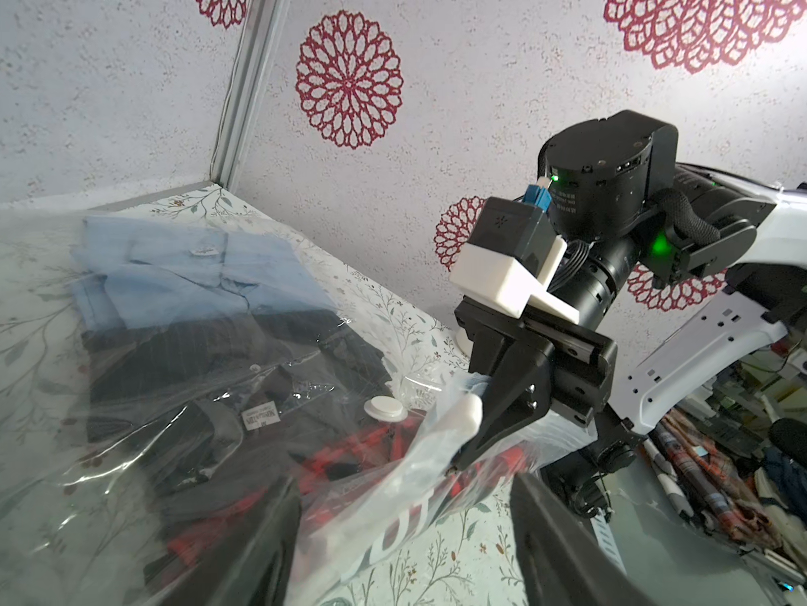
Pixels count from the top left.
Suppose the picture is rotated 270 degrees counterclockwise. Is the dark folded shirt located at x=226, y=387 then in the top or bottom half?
top
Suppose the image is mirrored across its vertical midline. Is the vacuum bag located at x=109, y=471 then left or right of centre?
right
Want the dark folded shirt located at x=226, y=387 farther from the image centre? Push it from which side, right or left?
right
